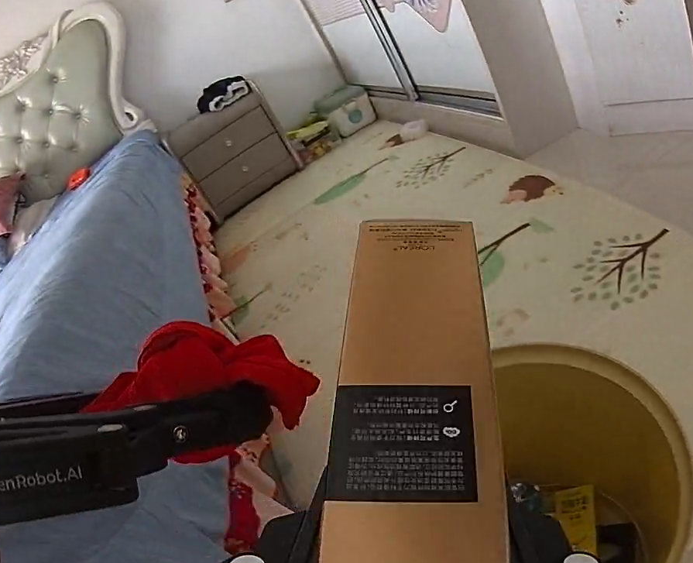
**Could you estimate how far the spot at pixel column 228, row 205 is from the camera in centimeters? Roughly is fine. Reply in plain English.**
The camera depth at the spot at pixel column 228, row 205 is 192 cm.

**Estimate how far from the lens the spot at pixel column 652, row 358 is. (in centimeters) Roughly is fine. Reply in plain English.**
The distance between the lens and the spot at pixel column 652, row 358 is 59 cm.

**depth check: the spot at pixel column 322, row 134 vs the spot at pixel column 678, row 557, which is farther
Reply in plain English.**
As for the spot at pixel column 322, row 134 and the spot at pixel column 678, row 557, the farther away is the spot at pixel column 322, row 134.

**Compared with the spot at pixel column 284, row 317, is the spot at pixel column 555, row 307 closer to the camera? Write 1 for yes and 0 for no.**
1

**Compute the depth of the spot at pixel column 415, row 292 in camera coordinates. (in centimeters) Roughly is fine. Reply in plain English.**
Looking through the camera, the spot at pixel column 415, row 292 is about 12 cm away.

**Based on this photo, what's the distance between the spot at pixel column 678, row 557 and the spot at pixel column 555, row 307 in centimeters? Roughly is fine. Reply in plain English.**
A string stretched from the spot at pixel column 678, row 557 to the spot at pixel column 555, row 307 would measure 59 cm.

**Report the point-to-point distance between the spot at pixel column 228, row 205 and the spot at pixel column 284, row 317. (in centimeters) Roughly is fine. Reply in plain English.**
The straight-line distance between the spot at pixel column 228, row 205 and the spot at pixel column 284, row 317 is 95 cm.

